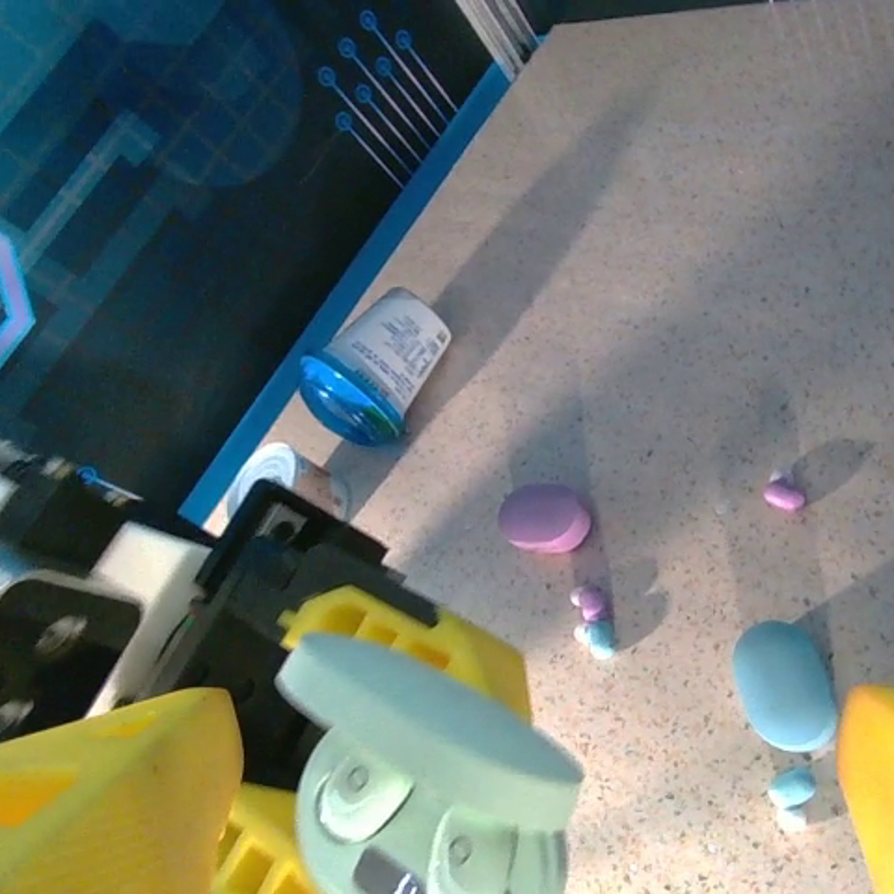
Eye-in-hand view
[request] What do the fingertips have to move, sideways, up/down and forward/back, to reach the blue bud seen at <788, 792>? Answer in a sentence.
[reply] Relative to the gripper's fingertips, the blue bud seen at <788, 792> is positioned 12 cm to the right, 21 cm down and 16 cm forward.
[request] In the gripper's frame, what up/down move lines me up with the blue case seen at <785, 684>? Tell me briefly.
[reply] You'd move 17 cm down.
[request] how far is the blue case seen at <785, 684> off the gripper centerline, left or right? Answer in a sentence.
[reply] Seen from the wrist camera, the blue case seen at <785, 684> is offset from the fingertips by 12 cm to the right.
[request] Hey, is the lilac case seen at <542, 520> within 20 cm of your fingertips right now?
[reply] No.
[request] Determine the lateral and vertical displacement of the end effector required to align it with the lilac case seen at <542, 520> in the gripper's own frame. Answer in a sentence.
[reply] Move the gripper 1 cm to the right and 16 cm down.
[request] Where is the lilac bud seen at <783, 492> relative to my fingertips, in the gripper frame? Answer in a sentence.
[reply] Move 14 cm to the right, 12 cm down and 27 cm forward.
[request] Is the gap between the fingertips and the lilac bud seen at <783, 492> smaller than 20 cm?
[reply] No.
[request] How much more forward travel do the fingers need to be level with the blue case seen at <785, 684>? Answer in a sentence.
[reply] The axial distance from the jaws to the blue case seen at <785, 684> is 18 cm.
